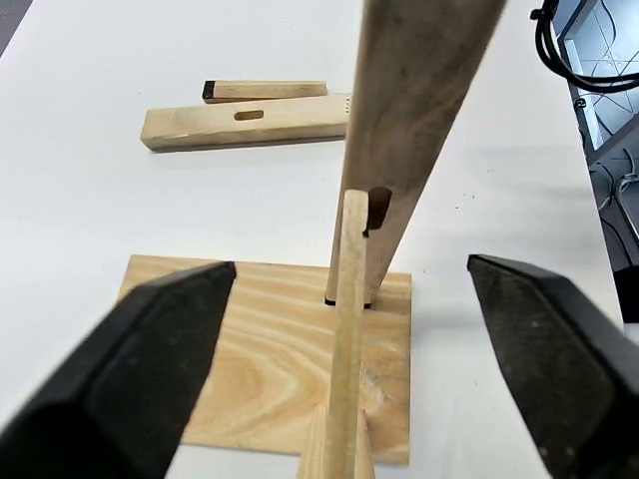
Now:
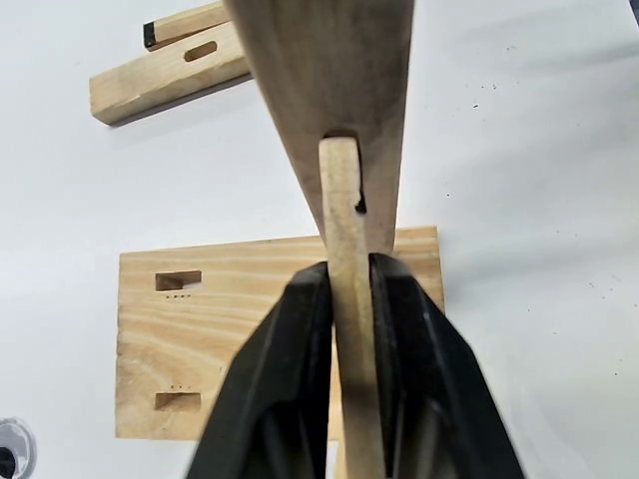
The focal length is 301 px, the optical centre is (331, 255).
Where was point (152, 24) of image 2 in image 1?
[213, 82]
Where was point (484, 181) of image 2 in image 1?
[454, 267]
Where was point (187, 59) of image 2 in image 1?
[236, 118]
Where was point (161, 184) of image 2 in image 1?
[185, 209]
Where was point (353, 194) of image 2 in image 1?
moved
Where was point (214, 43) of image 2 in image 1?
[262, 112]
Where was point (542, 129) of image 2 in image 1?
[505, 237]
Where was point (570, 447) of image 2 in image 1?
out of view
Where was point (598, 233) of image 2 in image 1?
hidden
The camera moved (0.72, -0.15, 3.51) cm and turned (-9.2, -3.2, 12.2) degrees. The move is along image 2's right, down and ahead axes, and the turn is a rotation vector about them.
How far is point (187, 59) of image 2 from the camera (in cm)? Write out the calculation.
In image 1: (236, 118)
Lens distortion: small
With the camera's turn undone = (236, 118) rotated by (9.2, 3.2, -12.2) degrees = (213, 82)
Parallax in x = 213 - 187 = 26 px
Pixels from centre = 213 - 331 = -118 px
Depth = (focal length × move right - pixels from centre × move ahead) / parallax = (301 × 0.72 - (-118) × 3.51) / 26 = (216.72 - (-414.18)) / 26 = 630.9 / 26 = 24.3 cm
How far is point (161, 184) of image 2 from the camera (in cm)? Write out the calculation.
In image 1: (185, 209)
Lens distortion: small
With the camera's turn undone = (185, 209) rotated by (9.2, 3.2, -12.2) degrees = (190, 191)
Parallax in x = 190 - 161 = 29 px
Pixels from centre = 190 - 331 = -141 px
Depth = (focal length × move right - pixels from centre × move ahead) / parallax = (301 × 0.72 - (-141) × 3.51) / 29 = (216.72 - (-494.91)) / 29 = 711.63 / 29 = 24.5 cm
